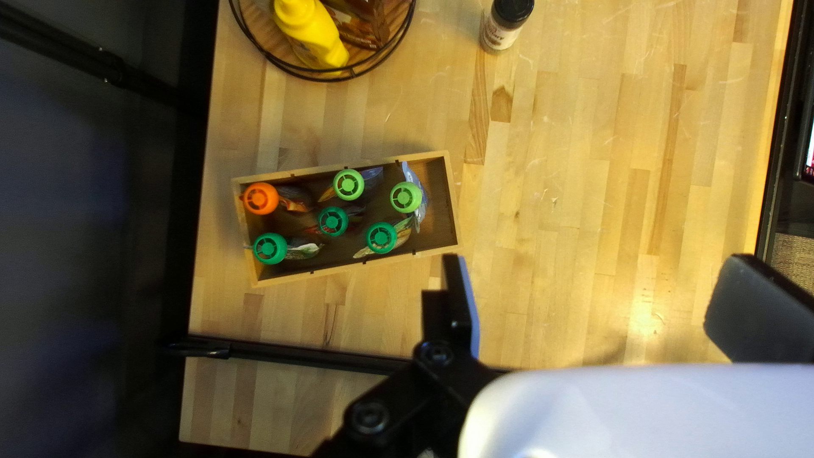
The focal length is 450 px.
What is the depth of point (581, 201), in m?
0.61
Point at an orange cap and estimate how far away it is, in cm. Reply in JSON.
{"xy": [261, 199], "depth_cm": 45.0}
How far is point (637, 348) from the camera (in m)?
0.62
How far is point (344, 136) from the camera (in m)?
0.61
